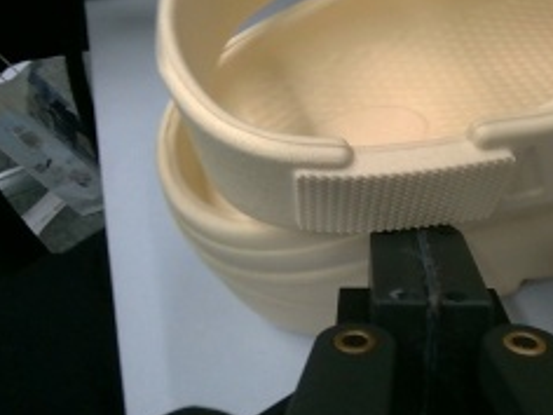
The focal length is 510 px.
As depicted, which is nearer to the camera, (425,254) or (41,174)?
(425,254)

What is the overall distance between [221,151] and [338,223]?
2.4cm

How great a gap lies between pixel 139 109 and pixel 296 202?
0.524 ft

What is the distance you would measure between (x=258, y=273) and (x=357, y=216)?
0.151 ft

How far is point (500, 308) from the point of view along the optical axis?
77 mm

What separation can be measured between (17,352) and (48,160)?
77.4 centimetres

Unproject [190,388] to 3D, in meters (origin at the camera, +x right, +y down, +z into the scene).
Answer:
(-0.024, 0.053, 0.155)

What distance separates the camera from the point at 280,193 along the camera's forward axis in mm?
91

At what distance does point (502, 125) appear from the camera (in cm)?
9.8

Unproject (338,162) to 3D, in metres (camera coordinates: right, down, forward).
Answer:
(0.010, -0.007, 0.083)

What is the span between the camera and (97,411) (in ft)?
0.813

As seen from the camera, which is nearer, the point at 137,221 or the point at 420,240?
the point at 420,240

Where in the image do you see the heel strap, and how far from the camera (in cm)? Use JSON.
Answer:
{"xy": [404, 193], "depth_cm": 8.6}

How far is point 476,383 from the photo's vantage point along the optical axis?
7.3cm

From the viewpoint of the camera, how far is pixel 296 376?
144 mm

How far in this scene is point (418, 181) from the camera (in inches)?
3.28

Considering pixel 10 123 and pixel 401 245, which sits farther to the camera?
pixel 10 123

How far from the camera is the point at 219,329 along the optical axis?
0.532ft
